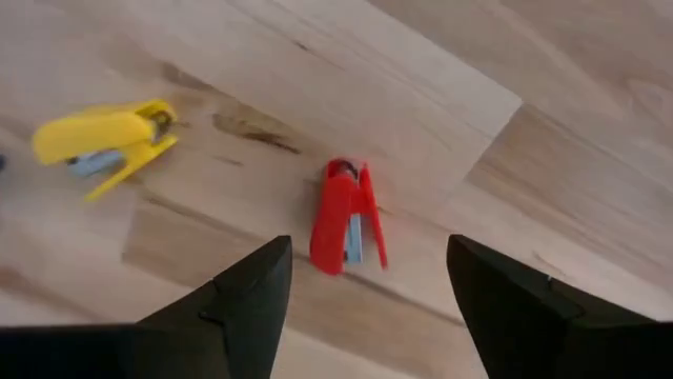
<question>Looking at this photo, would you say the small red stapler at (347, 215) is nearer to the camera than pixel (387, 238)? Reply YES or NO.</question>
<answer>YES</answer>
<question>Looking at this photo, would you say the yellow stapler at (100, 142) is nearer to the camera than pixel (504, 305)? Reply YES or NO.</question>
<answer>NO</answer>
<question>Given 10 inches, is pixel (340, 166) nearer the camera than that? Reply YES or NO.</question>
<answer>YES</answer>
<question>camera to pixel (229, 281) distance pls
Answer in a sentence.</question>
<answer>Pixel (229, 281) appears at a camera distance of 7.3 centimetres.</answer>
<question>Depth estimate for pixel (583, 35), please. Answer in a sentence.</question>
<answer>In this image, the depth of pixel (583, 35) is roughly 10.4 centimetres.</answer>
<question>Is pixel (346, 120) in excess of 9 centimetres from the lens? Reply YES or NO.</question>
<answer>YES</answer>
